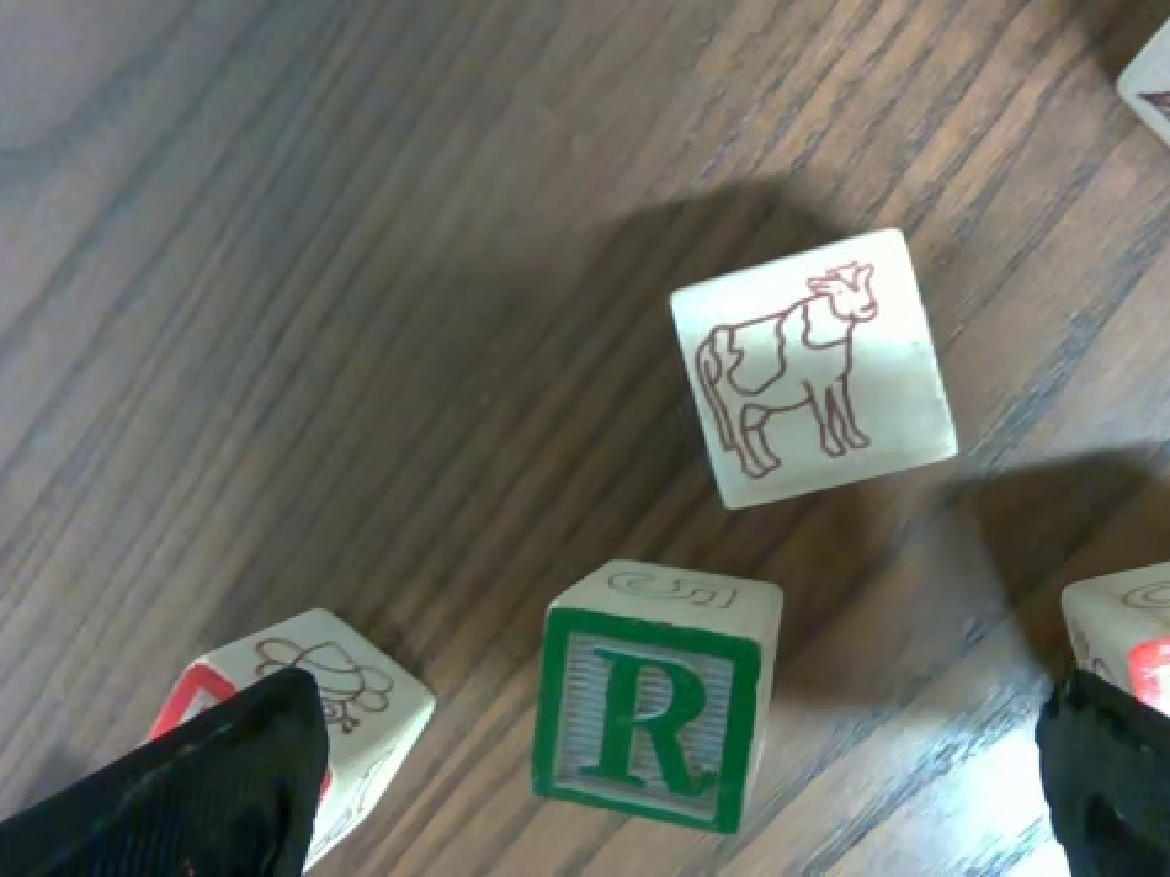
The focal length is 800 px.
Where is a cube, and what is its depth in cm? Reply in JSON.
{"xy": [658, 646], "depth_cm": 10.5}
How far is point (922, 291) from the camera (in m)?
0.125
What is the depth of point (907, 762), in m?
0.129
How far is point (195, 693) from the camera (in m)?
0.121
